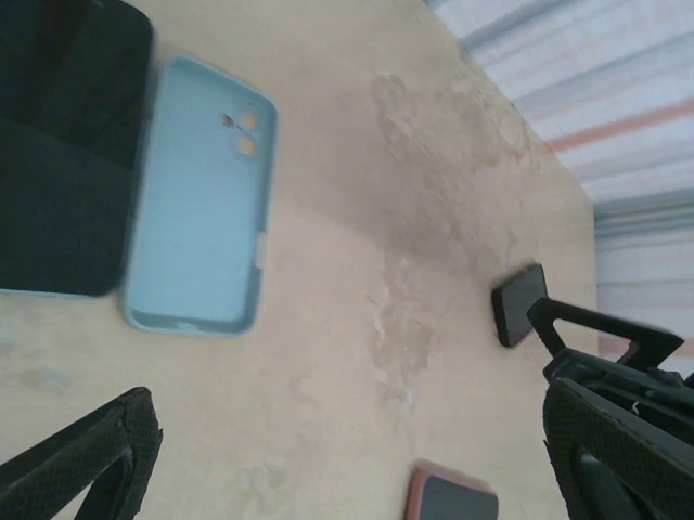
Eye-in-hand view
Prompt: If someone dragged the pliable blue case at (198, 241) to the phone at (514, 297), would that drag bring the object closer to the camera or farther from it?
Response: farther

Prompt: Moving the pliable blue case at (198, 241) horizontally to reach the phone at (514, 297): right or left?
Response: right

